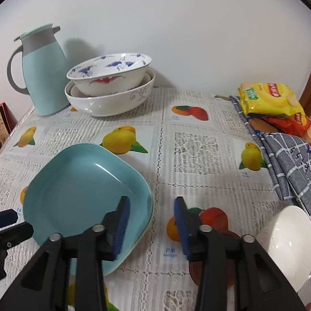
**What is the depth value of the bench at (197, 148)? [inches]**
Its depth is about 9.5 inches.

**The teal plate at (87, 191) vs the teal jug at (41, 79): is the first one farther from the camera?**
No

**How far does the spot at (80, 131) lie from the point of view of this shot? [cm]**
Estimated at 25.9 centimetres.

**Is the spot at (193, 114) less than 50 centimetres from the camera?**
Yes

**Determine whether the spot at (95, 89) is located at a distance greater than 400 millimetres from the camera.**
No

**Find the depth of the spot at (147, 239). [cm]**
The camera is 15.2 centimetres from the spot at (147, 239).

